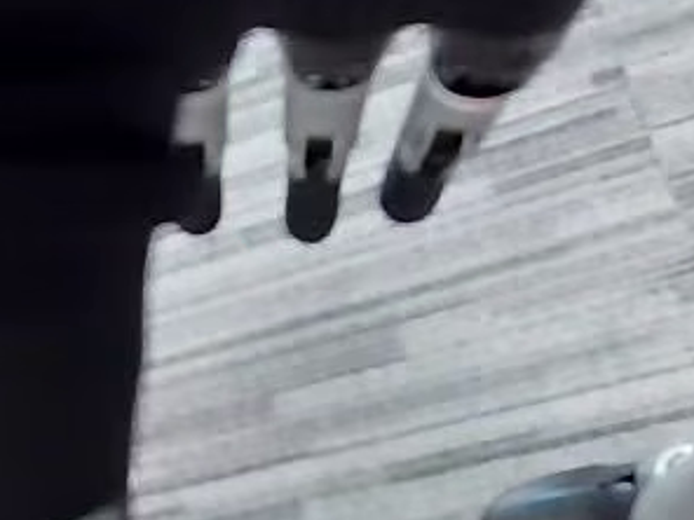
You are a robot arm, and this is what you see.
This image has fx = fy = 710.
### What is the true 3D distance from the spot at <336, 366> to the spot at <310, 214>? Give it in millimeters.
343 millimeters

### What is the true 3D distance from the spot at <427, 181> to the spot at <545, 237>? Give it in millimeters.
415 millimeters

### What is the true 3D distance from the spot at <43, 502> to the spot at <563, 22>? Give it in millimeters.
77 millimeters

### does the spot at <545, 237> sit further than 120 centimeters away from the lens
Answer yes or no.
no

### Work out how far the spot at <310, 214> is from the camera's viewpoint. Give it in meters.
I'd estimate 0.212 meters.

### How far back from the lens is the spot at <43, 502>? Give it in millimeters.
Maybe 42 millimeters.

